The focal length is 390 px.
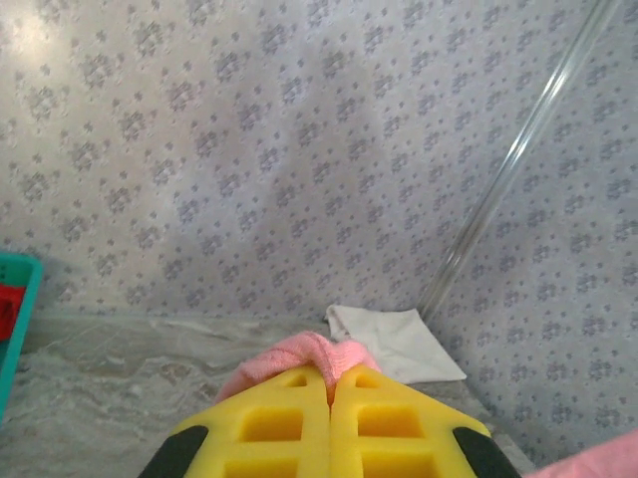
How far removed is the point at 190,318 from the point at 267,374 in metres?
0.765

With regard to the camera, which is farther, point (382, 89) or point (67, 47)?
point (382, 89)

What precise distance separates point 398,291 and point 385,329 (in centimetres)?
12.4

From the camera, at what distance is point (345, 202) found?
2.785ft

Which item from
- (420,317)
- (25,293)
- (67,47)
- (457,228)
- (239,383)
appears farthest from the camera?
(420,317)

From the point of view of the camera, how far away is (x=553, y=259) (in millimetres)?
867

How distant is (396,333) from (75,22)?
2.927 feet

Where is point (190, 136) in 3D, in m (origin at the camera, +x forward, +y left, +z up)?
(0.646, 0.220, 0.170)

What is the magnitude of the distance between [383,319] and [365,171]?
0.420 meters

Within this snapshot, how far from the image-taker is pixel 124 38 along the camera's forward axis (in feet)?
1.776

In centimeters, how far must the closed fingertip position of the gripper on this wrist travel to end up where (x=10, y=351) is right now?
54.9

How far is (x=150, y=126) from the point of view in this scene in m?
0.613

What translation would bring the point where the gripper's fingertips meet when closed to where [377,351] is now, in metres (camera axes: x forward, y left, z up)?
(0.815, -0.123, -0.224)

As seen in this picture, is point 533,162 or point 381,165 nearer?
point 381,165

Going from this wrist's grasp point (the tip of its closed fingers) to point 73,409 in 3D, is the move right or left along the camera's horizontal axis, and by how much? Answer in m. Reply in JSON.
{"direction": "left", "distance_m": 0.356}

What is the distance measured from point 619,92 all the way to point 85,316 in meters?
1.130

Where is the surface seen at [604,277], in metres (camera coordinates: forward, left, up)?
(0.778, -0.565, -0.076)

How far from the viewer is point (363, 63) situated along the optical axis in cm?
70.5

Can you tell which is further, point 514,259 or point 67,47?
point 514,259

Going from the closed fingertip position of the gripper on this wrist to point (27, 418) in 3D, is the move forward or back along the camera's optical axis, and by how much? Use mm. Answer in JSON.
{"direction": "forward", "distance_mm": 422}

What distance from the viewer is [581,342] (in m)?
0.800

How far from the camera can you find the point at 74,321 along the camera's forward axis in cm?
68.4

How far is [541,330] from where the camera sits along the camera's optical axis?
873 millimetres

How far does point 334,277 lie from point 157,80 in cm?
56.7

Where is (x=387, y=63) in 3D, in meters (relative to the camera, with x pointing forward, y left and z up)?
(0.724, -0.118, 0.328)

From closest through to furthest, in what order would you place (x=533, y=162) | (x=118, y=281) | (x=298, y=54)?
(x=298, y=54)
(x=118, y=281)
(x=533, y=162)

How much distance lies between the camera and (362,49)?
691 mm
